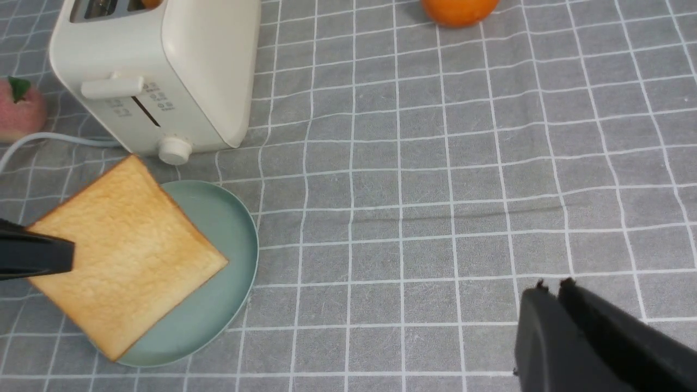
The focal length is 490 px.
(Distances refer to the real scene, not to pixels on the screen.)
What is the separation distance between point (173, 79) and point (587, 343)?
16.32 inches

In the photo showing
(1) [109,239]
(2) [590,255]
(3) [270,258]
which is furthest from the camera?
(3) [270,258]

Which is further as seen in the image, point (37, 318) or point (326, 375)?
point (37, 318)

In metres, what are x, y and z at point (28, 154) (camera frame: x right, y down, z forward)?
(-0.400, -0.061, 0.600)

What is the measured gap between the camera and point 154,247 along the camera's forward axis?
387 millimetres

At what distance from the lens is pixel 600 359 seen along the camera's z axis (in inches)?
3.30

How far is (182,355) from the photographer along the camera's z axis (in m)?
0.438

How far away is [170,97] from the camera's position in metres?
0.443

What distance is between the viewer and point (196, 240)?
1.334 feet

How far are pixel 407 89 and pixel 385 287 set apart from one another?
0.227 meters

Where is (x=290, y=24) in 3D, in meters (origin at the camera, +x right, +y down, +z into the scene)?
(-0.087, -0.230, 0.631)

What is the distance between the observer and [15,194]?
576mm

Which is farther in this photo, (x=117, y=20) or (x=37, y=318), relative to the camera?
(x=37, y=318)

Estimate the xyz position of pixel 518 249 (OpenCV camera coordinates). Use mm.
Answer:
(141, 39, 437)

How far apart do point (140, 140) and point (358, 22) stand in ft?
0.957

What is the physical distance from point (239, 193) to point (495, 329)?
29.0 centimetres

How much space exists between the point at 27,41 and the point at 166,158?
0.406 meters

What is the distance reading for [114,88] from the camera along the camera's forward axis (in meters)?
0.419

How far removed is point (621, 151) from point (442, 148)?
16.4 centimetres

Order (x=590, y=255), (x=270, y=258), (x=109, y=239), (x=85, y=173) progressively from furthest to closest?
(x=85, y=173) > (x=270, y=258) > (x=590, y=255) > (x=109, y=239)

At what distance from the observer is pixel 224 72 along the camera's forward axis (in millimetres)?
491

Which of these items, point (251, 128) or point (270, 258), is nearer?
point (270, 258)

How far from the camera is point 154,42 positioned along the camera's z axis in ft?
1.340
